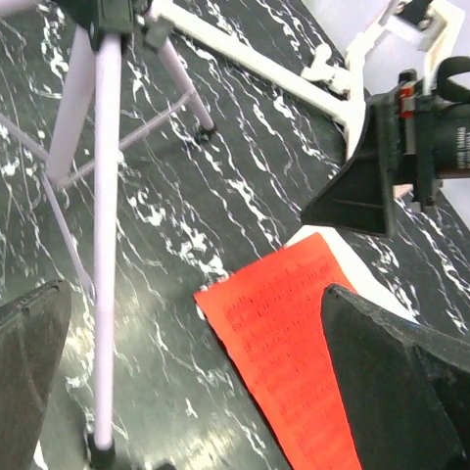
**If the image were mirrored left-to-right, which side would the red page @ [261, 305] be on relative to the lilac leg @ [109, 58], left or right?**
left

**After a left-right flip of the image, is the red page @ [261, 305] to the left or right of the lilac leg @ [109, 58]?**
left

